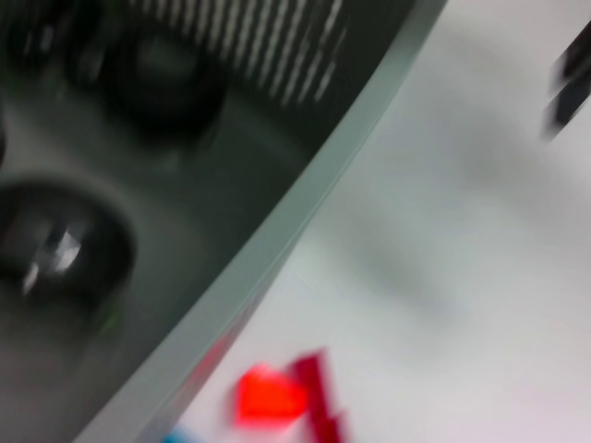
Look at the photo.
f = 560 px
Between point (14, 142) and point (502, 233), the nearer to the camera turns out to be point (14, 142).
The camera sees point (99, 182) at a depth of 12.7 in.
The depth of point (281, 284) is 12.5 in.
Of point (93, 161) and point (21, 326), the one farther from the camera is point (93, 161).
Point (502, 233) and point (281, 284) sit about 6.1 in from each other.
